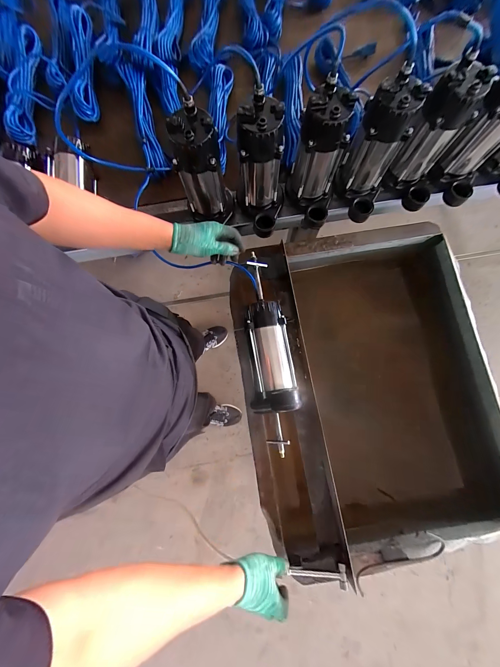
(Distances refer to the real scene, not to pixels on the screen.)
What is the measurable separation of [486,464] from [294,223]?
0.813 metres

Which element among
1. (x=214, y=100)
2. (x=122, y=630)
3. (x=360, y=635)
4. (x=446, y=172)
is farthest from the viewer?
(x=360, y=635)

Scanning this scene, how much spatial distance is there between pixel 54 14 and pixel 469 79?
47.85 inches

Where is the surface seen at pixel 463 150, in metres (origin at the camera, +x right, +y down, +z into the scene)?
(0.522, -0.448, 0.609)

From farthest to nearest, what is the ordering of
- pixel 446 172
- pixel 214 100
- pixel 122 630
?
pixel 214 100, pixel 446 172, pixel 122 630

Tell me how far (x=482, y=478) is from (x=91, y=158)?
1258 mm

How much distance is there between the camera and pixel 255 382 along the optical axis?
1.707 feet

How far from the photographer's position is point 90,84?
2.435ft

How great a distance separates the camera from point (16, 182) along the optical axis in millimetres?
308

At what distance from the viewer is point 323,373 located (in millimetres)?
792

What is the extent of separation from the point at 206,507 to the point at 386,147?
61.72 inches

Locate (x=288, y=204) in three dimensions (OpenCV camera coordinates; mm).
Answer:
(103, -348, 670)

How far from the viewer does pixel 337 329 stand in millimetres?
786

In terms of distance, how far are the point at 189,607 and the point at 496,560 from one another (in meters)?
1.826

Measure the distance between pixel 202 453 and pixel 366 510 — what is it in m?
0.880

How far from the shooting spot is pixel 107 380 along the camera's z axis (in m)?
0.287

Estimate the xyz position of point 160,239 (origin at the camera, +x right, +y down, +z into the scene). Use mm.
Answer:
(-172, -179, 472)

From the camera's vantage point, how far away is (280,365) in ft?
1.783

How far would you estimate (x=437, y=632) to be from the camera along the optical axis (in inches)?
48.57

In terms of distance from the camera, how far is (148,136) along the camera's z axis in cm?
68.1

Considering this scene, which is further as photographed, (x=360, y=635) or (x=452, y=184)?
(x=360, y=635)

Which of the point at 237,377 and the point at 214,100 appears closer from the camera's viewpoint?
the point at 214,100

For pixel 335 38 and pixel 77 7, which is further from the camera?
pixel 77 7
